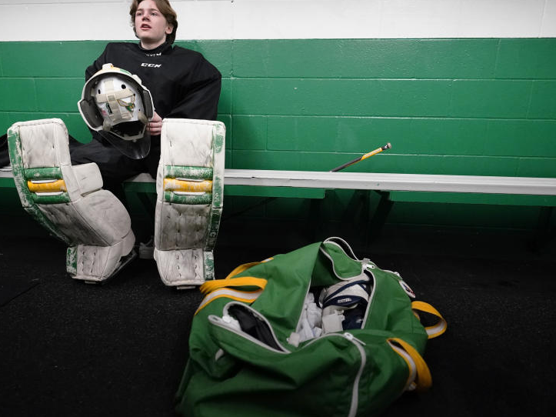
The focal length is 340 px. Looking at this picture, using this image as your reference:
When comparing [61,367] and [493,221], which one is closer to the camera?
[61,367]

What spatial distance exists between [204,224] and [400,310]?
2.59 ft

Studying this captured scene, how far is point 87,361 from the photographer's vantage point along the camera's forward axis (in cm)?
97

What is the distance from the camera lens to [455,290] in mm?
1673

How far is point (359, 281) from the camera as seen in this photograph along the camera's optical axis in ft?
4.01

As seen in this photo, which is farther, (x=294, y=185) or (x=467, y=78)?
(x=467, y=78)

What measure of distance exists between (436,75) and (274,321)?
1715 mm

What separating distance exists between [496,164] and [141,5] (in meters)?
2.09

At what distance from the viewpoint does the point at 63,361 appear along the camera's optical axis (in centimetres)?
96

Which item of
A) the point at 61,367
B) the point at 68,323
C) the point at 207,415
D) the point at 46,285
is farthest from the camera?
the point at 46,285

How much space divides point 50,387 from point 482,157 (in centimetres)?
231

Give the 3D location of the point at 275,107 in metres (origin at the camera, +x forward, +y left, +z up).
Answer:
(2.03, 0.02, 0.59)

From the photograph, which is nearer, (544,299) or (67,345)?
(67,345)

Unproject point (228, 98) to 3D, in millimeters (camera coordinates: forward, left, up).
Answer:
(2004, 301, 649)

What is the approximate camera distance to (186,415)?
2.54ft

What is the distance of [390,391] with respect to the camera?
78 cm

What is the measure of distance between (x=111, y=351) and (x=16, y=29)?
204 centimetres

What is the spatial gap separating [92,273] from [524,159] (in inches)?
93.6

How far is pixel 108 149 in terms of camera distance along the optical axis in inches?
58.5

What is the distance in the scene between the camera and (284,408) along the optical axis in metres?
0.73

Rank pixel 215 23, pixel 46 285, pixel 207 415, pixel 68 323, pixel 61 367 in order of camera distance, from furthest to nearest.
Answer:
pixel 215 23
pixel 46 285
pixel 68 323
pixel 61 367
pixel 207 415

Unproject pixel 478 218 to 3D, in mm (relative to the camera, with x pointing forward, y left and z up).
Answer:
(2195, -1197, -60)

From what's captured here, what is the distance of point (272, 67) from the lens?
1971 millimetres
